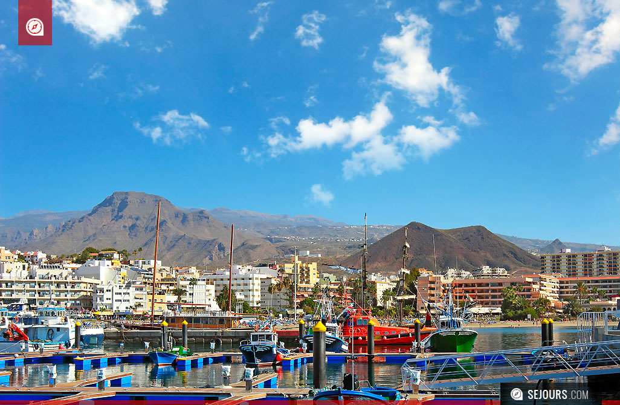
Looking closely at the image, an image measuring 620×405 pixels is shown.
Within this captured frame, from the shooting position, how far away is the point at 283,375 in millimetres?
44969

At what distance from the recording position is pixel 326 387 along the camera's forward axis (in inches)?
1150

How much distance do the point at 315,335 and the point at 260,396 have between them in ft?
12.0

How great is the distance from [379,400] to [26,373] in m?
34.7

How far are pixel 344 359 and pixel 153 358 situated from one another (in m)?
15.9

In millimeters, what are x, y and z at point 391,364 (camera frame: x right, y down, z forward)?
(6908, 13637, 54031)

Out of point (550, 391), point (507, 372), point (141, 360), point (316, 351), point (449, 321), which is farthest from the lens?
point (449, 321)

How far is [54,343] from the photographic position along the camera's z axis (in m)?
71.1

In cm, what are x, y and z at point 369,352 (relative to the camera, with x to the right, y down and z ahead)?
(428, 1080, 4606)

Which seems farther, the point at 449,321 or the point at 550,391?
the point at 449,321

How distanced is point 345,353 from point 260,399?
27018 mm

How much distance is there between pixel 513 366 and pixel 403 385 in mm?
5084

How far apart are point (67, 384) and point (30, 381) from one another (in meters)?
11.5

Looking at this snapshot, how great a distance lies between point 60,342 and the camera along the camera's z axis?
72375 millimetres

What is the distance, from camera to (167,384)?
135 ft

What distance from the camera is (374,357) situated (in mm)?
55875

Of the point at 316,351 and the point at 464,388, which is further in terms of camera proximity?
the point at 464,388

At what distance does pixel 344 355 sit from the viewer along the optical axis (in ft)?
180

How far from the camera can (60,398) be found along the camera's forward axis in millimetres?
28703

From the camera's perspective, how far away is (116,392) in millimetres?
30766

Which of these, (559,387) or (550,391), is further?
(559,387)

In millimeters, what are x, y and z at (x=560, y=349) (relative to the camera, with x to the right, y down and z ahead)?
(12386, 7246, 31672)

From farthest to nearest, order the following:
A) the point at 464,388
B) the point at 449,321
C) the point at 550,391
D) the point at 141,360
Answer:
the point at 449,321, the point at 141,360, the point at 464,388, the point at 550,391
